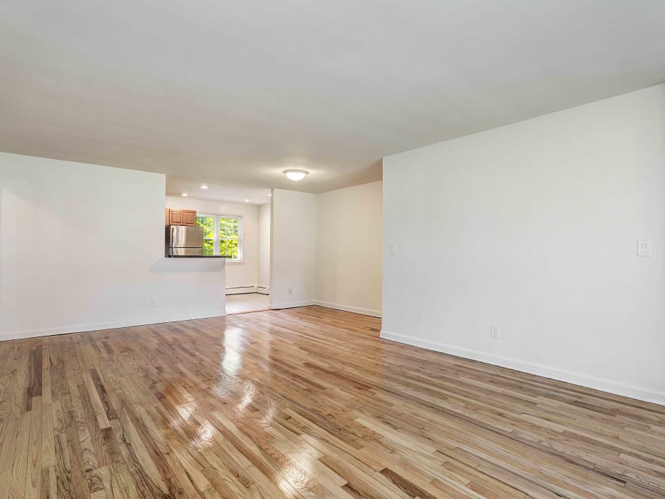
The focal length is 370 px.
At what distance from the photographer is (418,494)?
1708mm

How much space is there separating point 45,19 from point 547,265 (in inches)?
162

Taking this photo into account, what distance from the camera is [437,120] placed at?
3.56 metres

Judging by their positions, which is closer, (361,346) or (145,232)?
(361,346)

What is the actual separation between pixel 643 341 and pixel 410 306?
2241mm

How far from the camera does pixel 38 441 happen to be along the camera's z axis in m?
2.15

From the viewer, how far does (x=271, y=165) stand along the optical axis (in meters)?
5.33

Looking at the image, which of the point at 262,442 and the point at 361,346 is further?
the point at 361,346

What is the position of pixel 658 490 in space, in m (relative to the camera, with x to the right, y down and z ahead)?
(1.58, 1.16, 1.78)

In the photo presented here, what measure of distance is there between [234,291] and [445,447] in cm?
815

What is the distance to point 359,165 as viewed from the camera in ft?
17.4

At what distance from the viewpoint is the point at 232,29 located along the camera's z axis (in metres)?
2.10

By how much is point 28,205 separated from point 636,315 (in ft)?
22.5

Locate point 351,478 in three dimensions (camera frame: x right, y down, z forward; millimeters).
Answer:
(95, 1137, 1823)

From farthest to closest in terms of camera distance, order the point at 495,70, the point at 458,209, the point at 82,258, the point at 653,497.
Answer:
the point at 82,258, the point at 458,209, the point at 495,70, the point at 653,497

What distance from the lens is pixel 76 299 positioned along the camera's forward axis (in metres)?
5.18

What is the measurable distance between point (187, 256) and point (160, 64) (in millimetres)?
4097

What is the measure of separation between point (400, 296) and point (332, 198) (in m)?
3.34

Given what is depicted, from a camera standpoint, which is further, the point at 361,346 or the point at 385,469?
the point at 361,346

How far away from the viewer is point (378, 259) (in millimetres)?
6584

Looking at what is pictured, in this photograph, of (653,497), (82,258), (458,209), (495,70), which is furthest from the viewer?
(82,258)

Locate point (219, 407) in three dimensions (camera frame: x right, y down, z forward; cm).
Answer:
(-82, 114, 265)

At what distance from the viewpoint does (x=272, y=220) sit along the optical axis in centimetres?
719
